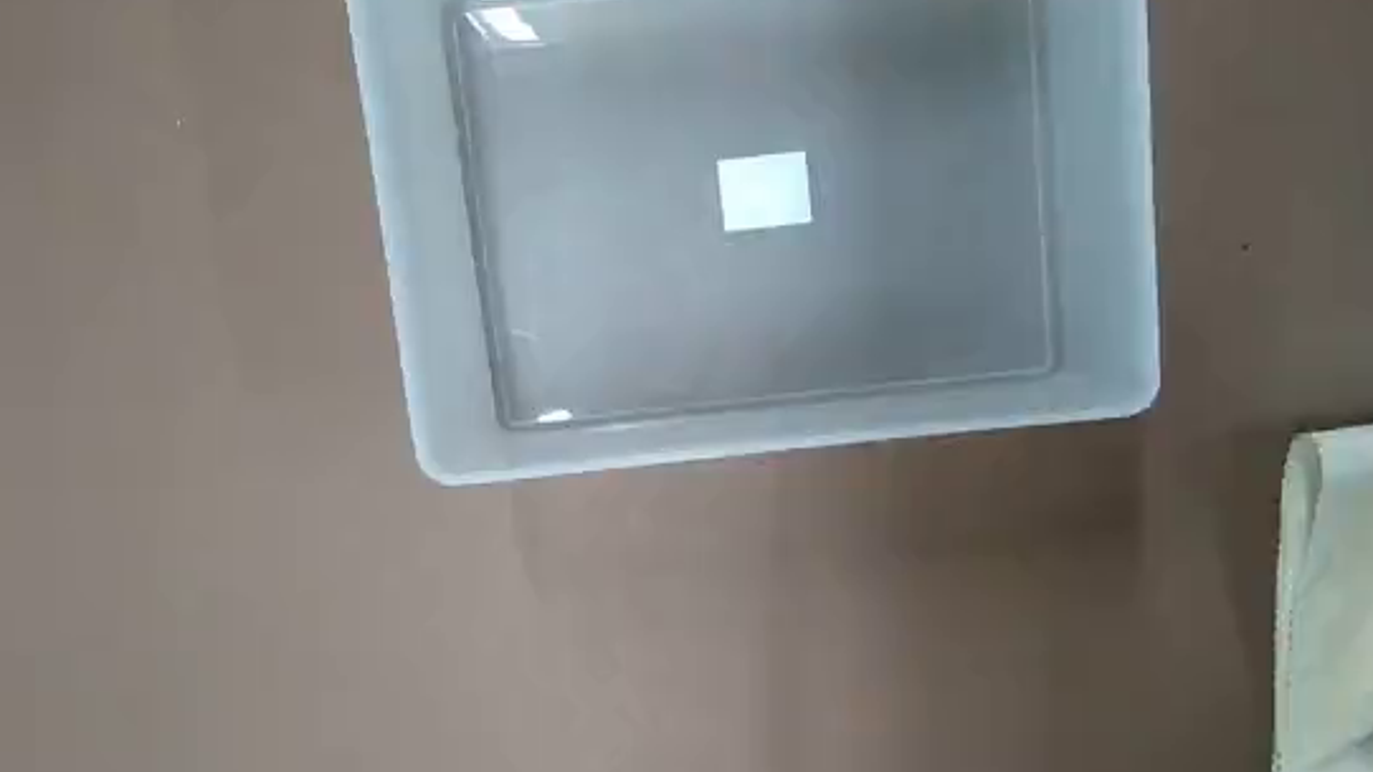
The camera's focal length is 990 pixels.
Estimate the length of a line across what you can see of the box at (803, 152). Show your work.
True size ≈ 32.3 cm
Opposite edges: (378, 191), (1147, 121)
Size in the image = √((1147 − 378)² + (191 − 121)²) = 772 px
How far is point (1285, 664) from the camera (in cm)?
53.5
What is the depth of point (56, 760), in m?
0.565
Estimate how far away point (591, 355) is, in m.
0.526
